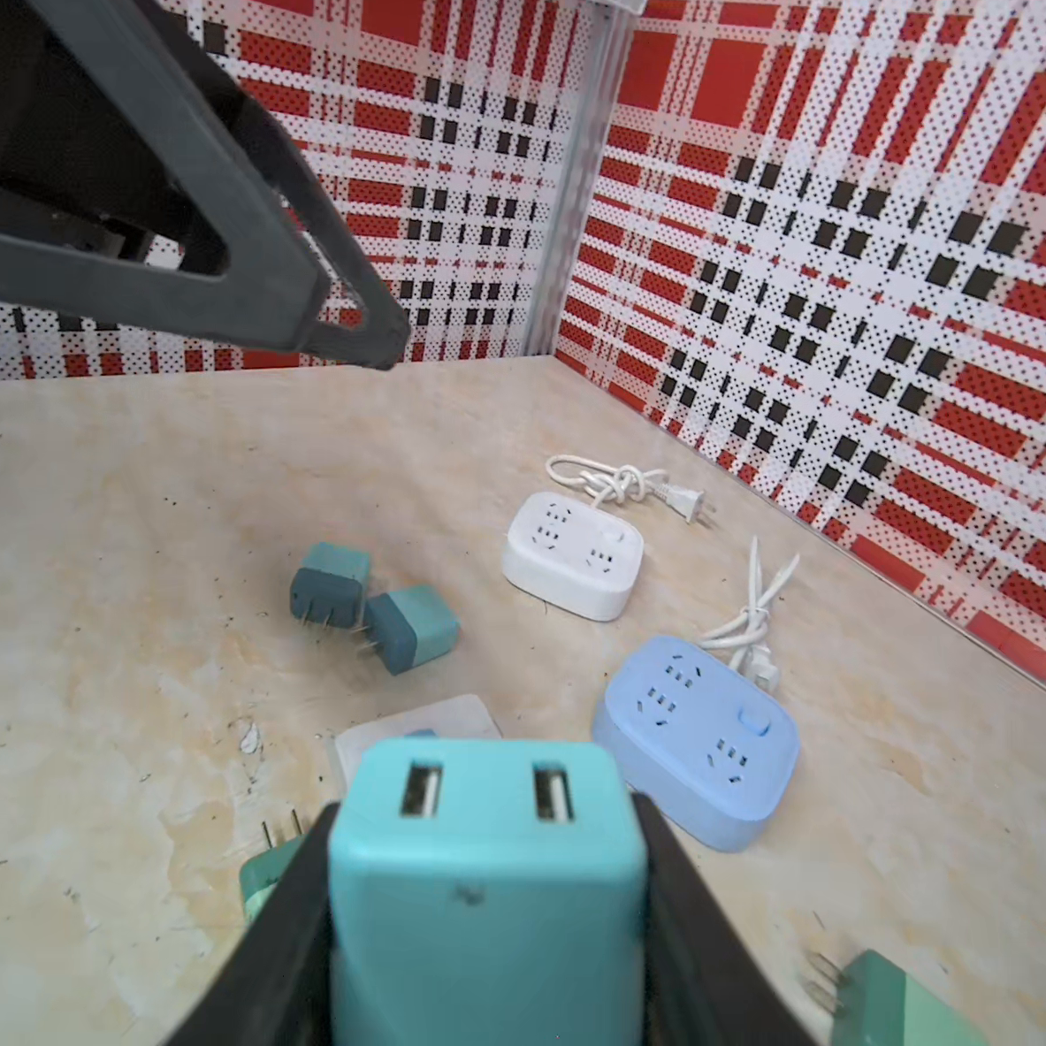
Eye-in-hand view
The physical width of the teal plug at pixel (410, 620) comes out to 2.0 in.
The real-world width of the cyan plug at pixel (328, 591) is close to 1.7 in.
